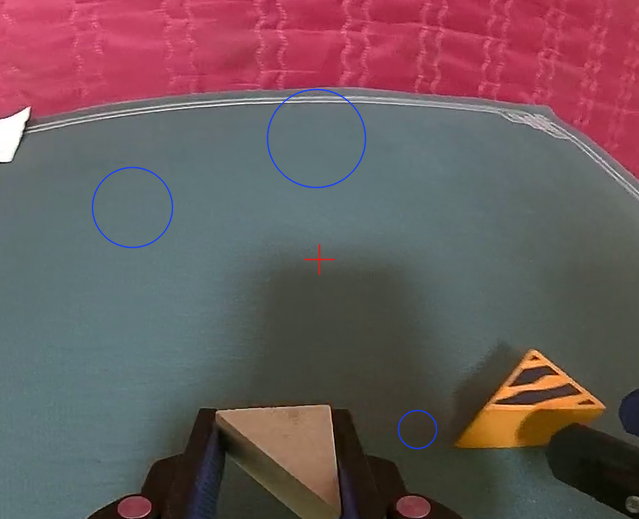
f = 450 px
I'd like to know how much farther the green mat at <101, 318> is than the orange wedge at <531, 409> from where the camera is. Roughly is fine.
40 millimetres
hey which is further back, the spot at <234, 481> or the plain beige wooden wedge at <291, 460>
the spot at <234, 481>
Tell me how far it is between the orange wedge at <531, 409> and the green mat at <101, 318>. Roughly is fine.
175 millimetres
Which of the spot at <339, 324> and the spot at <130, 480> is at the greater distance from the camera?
the spot at <339, 324>
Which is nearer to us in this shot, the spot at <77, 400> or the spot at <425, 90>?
the spot at <77, 400>
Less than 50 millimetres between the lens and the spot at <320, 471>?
nope
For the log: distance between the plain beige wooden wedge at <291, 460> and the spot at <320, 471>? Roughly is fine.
7 millimetres
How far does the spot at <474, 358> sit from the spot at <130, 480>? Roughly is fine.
143 millimetres
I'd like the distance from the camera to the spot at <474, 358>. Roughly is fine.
180 millimetres
